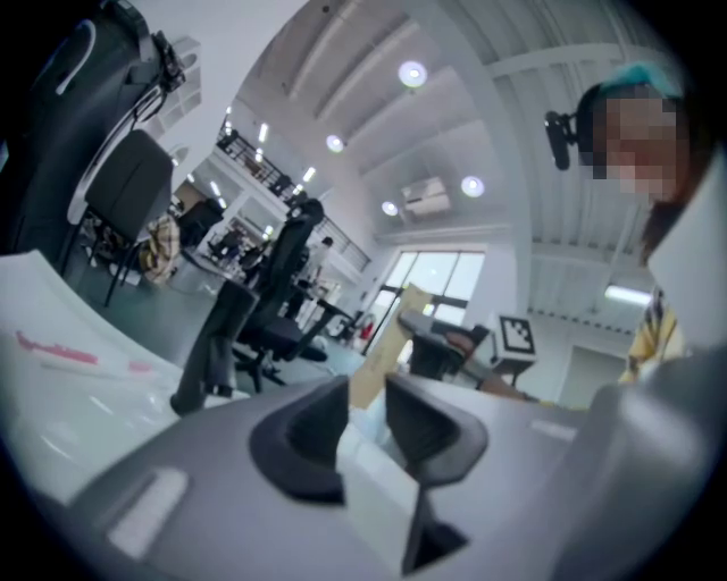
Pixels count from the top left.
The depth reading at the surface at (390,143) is 14.0 feet.
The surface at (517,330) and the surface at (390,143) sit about 20.3 feet from each other.
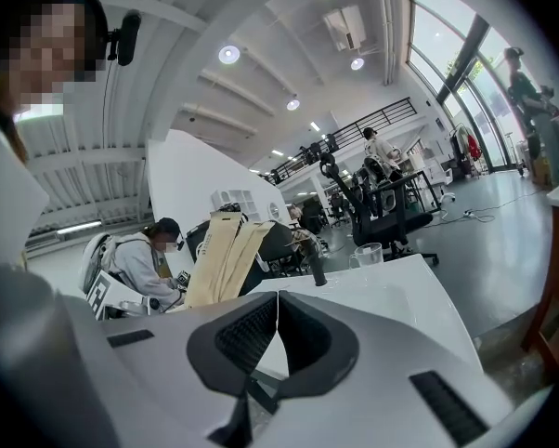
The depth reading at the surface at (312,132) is 19.3 feet.
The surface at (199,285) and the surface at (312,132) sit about 24.4 feet from each other.
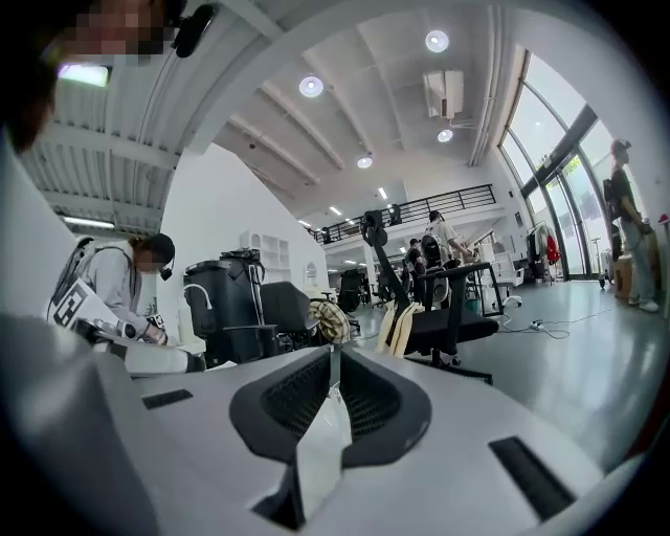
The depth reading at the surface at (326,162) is 18.8 feet.
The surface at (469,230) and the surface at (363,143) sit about 16.2 feet from each other.
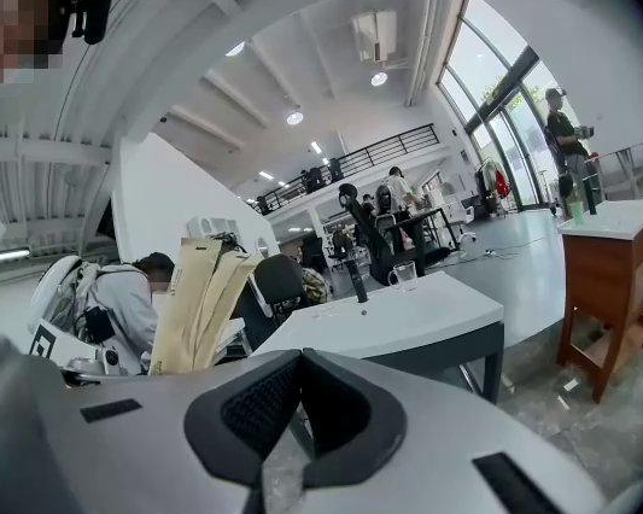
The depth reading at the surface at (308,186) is 20.8 feet.
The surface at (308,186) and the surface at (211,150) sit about 12.6 feet from each other.
